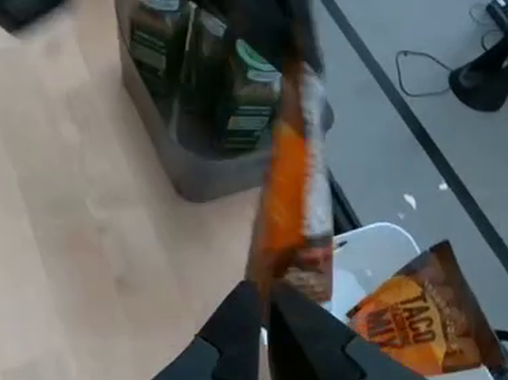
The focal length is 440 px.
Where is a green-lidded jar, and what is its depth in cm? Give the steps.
Pixel: (160, 15)
Endpoints: (131, 33), (184, 41)
Apparent size = √((184 - 131)² + (41 - 33)²) = 54 px
Actual size ≈ 4.7 cm
Distance = focal length × actual size / apparent size = 440 × 4.7 / 54 = 38.3 cm
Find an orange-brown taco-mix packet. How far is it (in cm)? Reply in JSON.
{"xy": [421, 316], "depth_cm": 30.3}
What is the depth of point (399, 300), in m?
0.318
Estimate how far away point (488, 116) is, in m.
1.857
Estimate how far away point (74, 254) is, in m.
0.356
